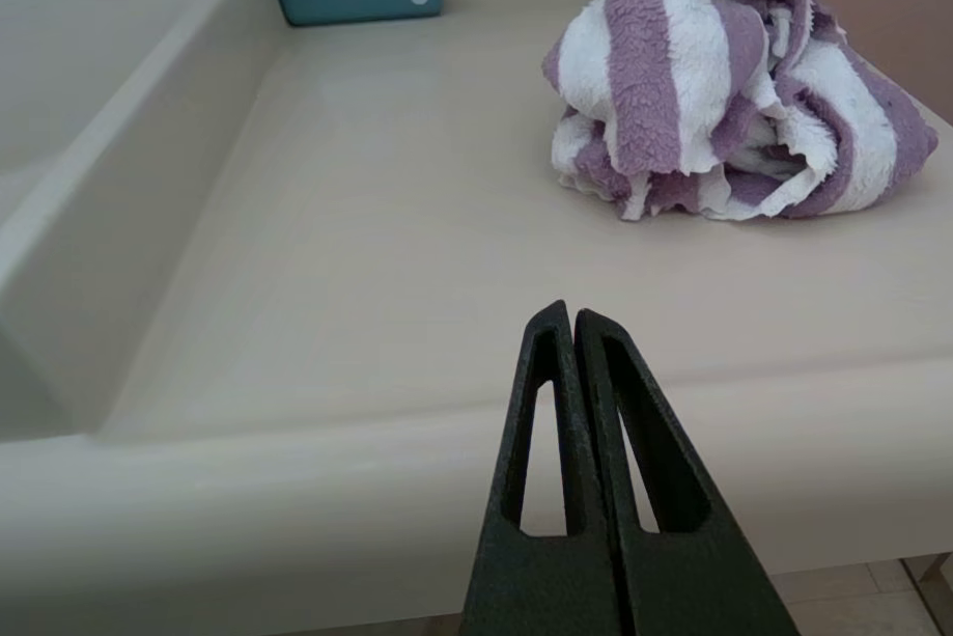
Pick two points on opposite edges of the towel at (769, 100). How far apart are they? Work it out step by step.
Physical span ~ 13.8 cm
Opposite edges: (561, 100), (909, 100)
Span in pixels = 909 - 561 = 348 px
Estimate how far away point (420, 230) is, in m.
0.272
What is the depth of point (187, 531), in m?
0.184
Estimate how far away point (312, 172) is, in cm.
30.9
